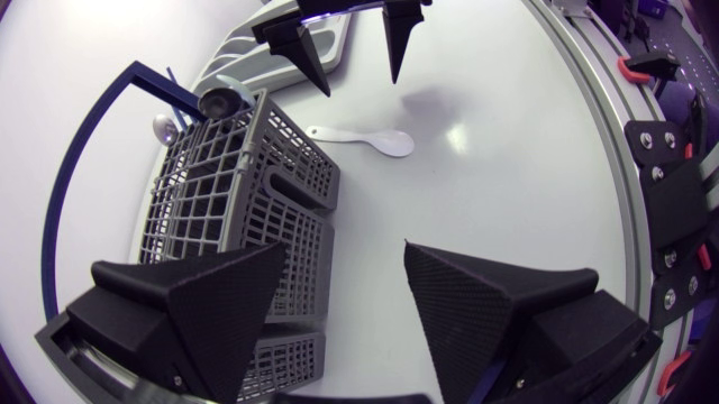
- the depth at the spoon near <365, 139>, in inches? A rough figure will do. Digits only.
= 10
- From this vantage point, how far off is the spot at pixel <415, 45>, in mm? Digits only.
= 287
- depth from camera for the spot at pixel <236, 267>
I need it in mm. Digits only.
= 65
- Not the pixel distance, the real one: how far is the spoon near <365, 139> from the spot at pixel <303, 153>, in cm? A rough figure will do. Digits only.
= 8
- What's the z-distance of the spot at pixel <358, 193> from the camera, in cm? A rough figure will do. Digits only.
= 24
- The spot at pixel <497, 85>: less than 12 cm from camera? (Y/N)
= N
